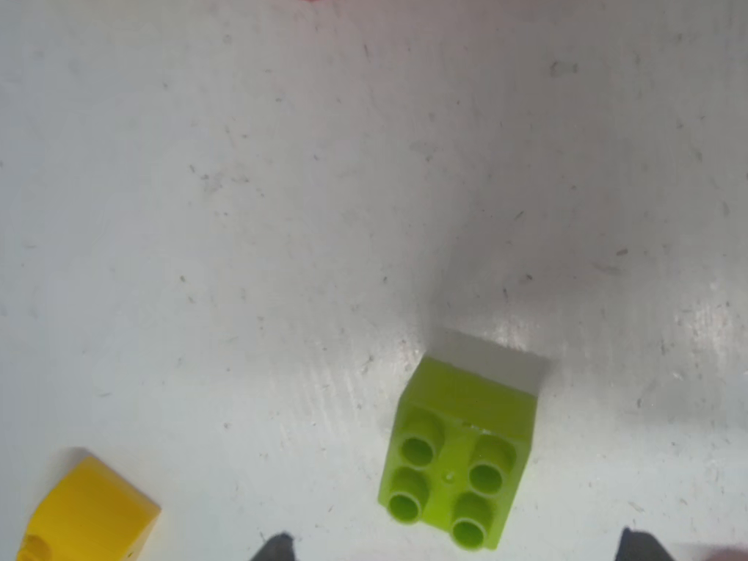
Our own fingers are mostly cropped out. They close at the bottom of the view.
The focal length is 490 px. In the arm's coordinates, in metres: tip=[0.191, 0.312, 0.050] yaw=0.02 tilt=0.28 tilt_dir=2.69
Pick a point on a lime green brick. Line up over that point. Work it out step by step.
Lime green brick: pixel (463, 429)
Spot straight below the gripper: (464, 475)
Offset right in the picture: about -0.001 m
Offset up in the picture: about 0.010 m
Picture right, in the arm's axes = (cos(yaw), sin(yaw)) = (cos(0.02), sin(0.02)) = (1.000, 0.020)
Picture up, in the arm's axes = (-sin(yaw), cos(yaw)) = (-0.020, 1.000)
Move = offset right * picture right + offset up * picture up = -0.001 * (1.000, 0.020) + 0.010 * (-0.020, 1.000) = (-0.001, 0.010) m
Goal = tip + move = (0.191, 0.312) + (-0.001, 0.010) = (0.190, 0.322) m
Length of the move = sqrt((-0.001)^2 + 0.010^2) = 0.010 m
Lined up before the move (within 0.02 m)? 0.010 < 0.02, so yes
